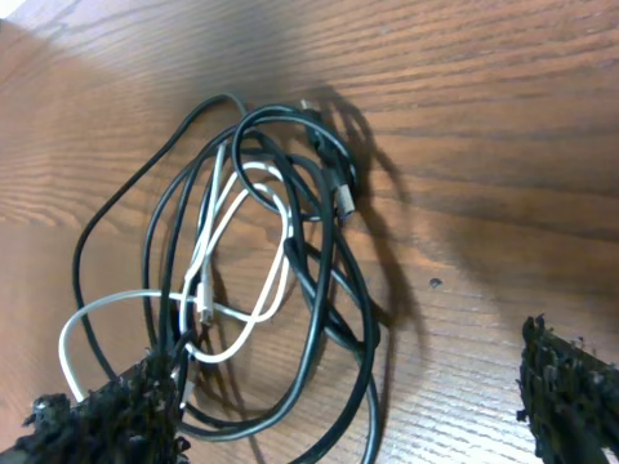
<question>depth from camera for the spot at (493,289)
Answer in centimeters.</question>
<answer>about 15.1cm</answer>
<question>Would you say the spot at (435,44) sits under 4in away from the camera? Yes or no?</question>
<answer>no</answer>
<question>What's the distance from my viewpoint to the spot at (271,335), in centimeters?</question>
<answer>about 21.8cm</answer>
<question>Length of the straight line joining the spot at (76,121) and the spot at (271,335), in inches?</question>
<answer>about 14.0in</answer>
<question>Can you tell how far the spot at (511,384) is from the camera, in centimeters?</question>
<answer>about 8.5cm</answer>
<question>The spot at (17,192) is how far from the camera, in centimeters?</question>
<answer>about 52.4cm</answer>
